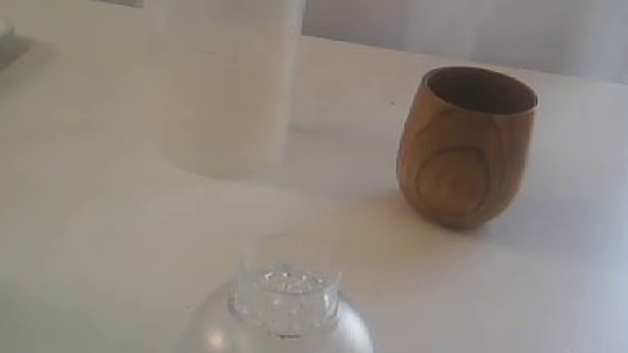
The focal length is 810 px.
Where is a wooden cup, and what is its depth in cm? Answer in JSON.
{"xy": [469, 128], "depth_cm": 43.8}
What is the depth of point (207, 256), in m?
0.43
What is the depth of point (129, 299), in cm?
39.7
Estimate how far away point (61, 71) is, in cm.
61.8
